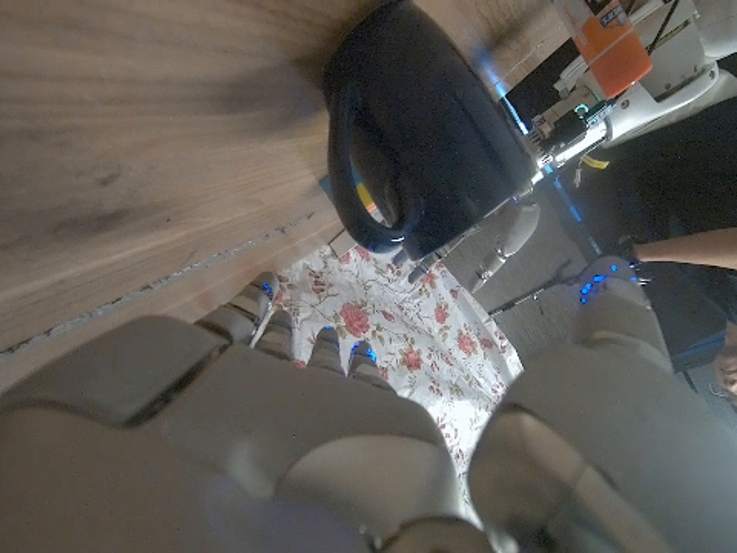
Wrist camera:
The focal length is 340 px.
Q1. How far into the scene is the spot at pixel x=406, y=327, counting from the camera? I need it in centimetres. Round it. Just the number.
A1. 83

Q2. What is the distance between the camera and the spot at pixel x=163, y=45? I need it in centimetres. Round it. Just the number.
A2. 11

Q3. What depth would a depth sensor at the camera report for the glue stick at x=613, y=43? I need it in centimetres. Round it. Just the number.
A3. 21

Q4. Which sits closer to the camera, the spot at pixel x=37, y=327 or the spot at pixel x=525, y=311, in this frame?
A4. spot at pixel x=37, y=327

